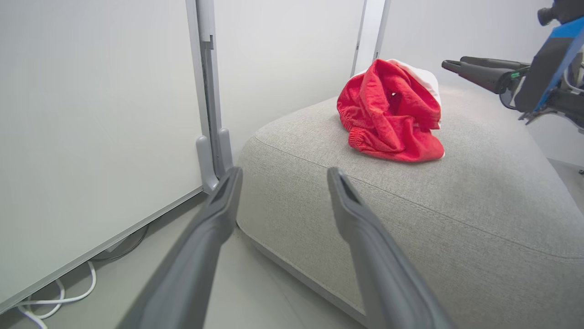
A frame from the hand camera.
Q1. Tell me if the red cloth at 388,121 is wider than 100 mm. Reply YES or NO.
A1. YES

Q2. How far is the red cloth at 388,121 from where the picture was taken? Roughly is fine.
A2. Close to 0.34 m.

